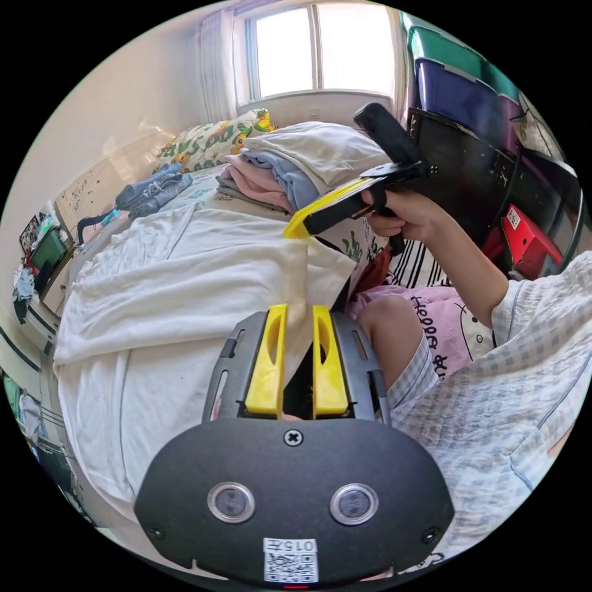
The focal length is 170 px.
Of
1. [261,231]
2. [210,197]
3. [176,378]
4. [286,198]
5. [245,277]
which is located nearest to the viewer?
[176,378]

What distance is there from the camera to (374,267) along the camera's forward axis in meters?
0.780

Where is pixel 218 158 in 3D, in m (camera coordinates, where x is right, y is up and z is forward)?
(-0.668, 1.210, 1.065)

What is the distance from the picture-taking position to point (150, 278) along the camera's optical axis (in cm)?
27.2

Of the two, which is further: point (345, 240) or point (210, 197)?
point (210, 197)

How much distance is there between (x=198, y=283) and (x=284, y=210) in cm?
34.0

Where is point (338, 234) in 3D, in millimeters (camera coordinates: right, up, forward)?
(107, 180, 427)

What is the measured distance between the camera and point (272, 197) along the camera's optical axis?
45.1 cm

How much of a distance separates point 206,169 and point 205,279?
4.843 ft

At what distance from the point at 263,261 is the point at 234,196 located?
449 millimetres

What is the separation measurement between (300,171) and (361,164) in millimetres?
157

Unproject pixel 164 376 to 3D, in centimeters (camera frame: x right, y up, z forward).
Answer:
(-19.1, -10.5, 19.0)

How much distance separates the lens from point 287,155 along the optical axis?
14.95 inches

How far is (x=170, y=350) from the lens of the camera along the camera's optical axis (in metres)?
0.210

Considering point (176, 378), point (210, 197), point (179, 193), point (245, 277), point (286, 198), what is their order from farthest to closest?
point (179, 193) → point (210, 197) → point (286, 198) → point (245, 277) → point (176, 378)

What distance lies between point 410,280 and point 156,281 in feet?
2.759

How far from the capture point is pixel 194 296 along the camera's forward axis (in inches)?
9.77

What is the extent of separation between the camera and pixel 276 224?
0.362m

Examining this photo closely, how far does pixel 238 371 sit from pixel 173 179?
3.574ft

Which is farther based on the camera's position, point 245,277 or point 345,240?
point 345,240

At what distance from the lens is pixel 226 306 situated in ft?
0.801

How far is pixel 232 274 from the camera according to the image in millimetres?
267

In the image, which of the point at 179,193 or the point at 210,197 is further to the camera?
the point at 179,193
